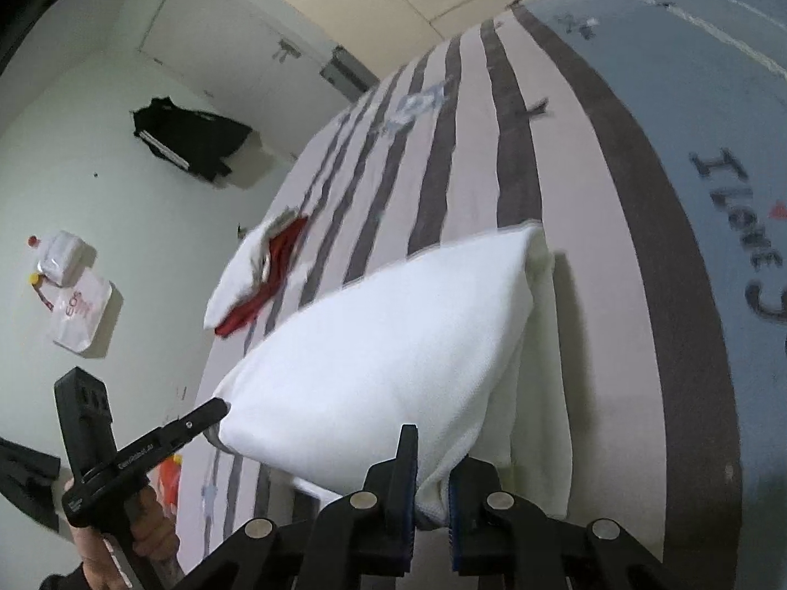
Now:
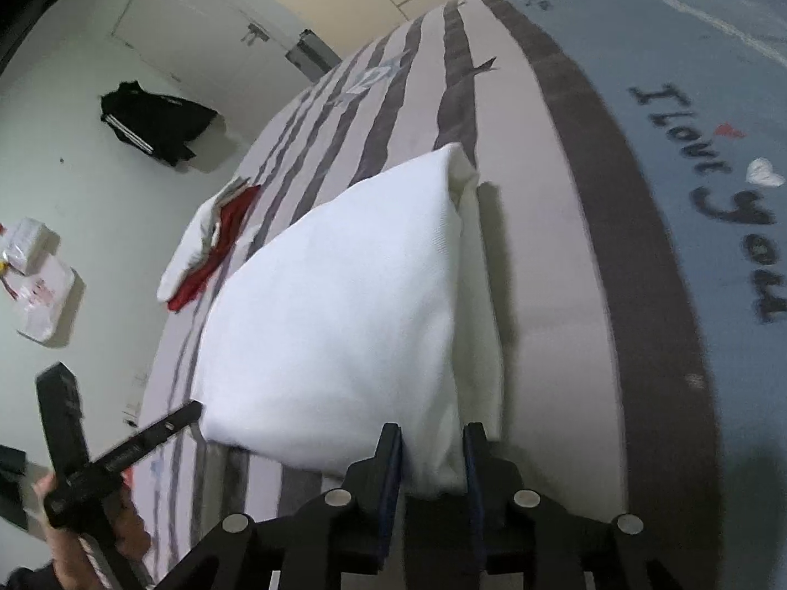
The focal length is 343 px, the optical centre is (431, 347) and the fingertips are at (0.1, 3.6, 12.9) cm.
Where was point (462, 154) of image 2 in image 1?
[541, 236]
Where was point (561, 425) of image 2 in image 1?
[618, 505]
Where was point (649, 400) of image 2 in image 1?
[689, 488]
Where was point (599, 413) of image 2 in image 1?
[651, 500]
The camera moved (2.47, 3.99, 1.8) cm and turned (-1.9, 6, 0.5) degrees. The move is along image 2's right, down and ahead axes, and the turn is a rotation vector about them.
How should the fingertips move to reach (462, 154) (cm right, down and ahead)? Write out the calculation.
Match in image 1: (541, 236)
Lens distortion: too large to triangulate
Depth ≈ 17.9 cm
Right of the camera ≈ 1.8 cm
Down from the camera ≈ -11.4 cm
From the fingertips = (right, down, depth) - fingertips = (1.8, -11.4, 17.9) - (0.1, 3.6, 12.9) = (1.7, -15.0, 5.0) cm
Would the fingertips close on that exact spot? no
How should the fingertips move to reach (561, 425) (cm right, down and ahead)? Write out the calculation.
Match in image 1: (618, 505)
Lens distortion: too large to triangulate
Depth ≈ 13.1 cm
Right of the camera ≈ 5.3 cm
Down from the camera ≈ 3.2 cm
From the fingertips = (right, down, depth) - fingertips = (5.3, 3.2, 13.1) - (0.1, 3.6, 12.9) = (5.2, -0.4, 0.2) cm
Would the fingertips close on that exact spot? no
